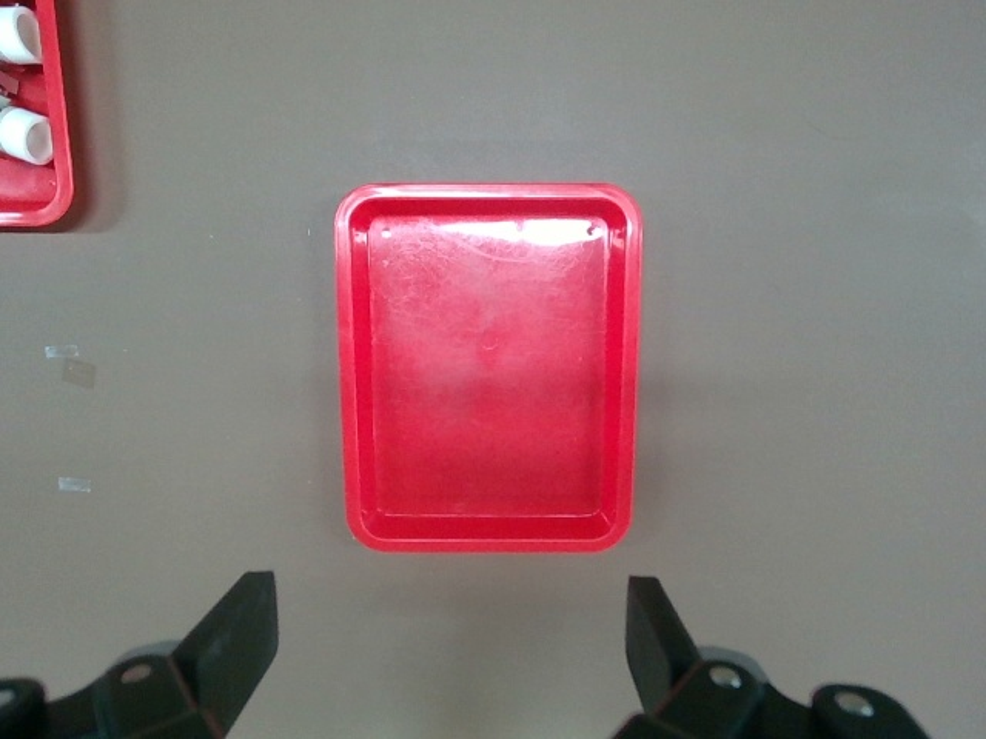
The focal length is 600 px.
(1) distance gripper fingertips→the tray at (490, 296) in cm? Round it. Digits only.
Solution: 41
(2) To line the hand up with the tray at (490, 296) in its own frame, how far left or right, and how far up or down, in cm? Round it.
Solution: right 1, then up 8
